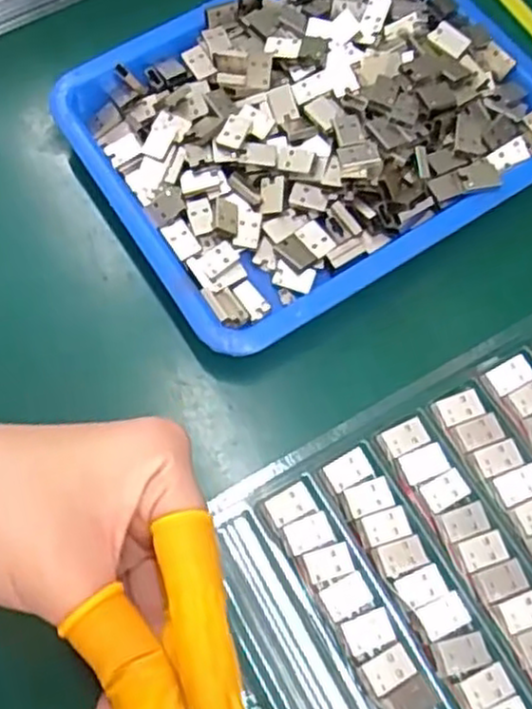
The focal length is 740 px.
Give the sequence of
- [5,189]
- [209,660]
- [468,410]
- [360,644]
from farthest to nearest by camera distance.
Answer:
[5,189], [468,410], [360,644], [209,660]

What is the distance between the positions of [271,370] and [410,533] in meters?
0.089

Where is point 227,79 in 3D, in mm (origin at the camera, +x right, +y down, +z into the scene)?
(-19, -138, 359)

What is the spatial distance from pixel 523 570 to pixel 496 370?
0.082m

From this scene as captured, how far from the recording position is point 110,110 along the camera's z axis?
36.3cm

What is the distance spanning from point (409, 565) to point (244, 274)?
0.142m

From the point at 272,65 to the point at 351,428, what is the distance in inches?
7.02

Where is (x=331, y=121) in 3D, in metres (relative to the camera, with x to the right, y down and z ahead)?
(0.031, -0.110, 0.339)

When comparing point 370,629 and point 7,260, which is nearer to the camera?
point 370,629

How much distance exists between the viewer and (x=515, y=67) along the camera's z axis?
361 mm

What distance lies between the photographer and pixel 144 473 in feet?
0.719

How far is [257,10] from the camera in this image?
0.366 metres

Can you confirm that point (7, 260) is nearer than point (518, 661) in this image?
No

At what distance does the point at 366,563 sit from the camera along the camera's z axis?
0.303m

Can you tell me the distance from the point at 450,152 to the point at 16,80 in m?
0.235

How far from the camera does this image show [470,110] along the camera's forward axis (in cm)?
34.9

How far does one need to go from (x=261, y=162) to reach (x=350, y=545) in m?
0.175

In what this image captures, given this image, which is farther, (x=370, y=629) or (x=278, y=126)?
(x=278, y=126)

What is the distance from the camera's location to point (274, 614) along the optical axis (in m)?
0.302

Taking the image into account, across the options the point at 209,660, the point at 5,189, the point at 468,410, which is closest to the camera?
the point at 209,660

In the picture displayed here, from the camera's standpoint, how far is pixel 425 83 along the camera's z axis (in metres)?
0.342

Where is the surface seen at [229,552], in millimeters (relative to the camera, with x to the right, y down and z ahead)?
(-15, 80, 307)

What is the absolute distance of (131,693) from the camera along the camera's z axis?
197 mm
